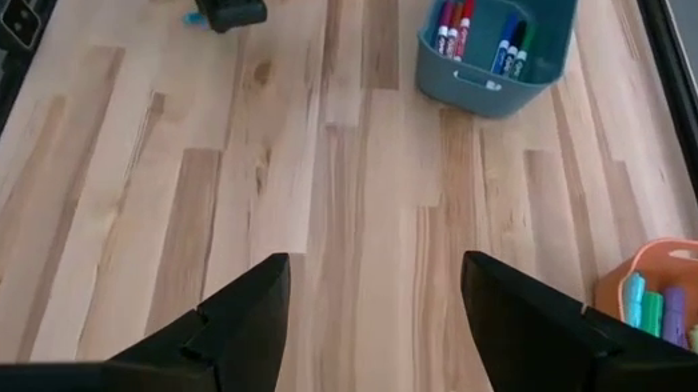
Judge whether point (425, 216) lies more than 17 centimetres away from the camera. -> yes
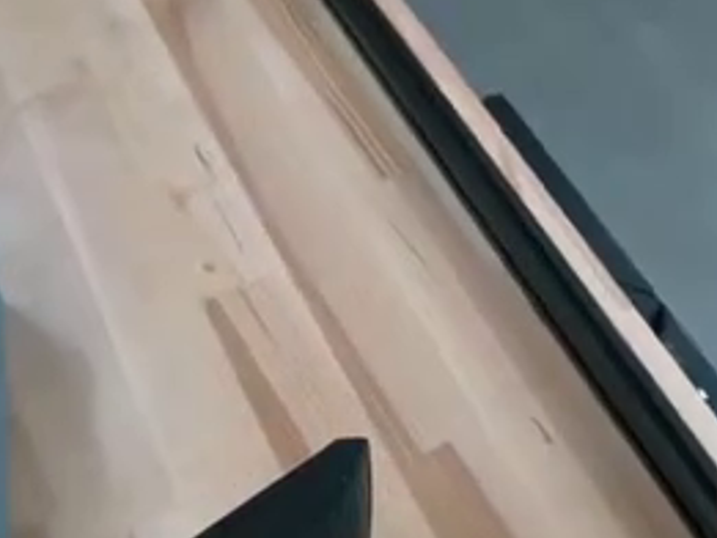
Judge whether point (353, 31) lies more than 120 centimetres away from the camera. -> no
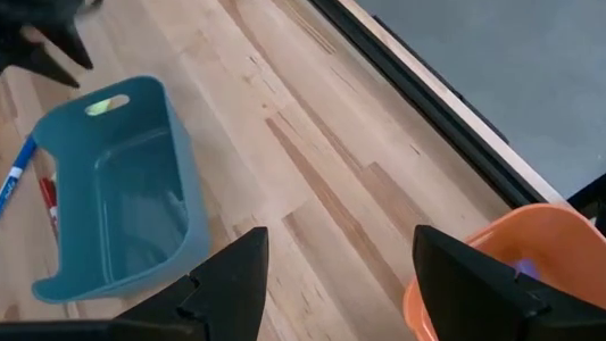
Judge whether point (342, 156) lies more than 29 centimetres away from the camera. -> yes
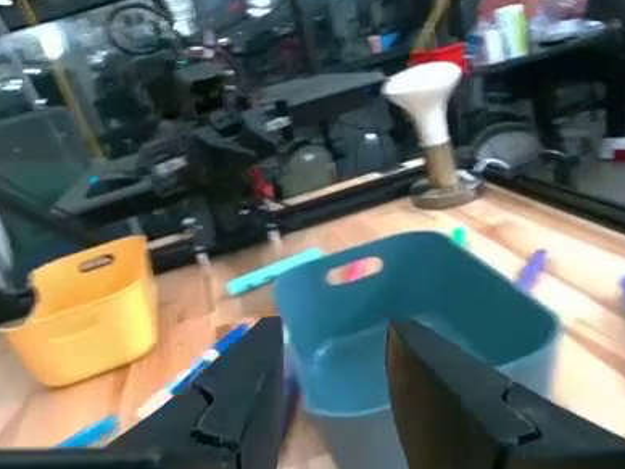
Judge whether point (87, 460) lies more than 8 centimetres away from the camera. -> no
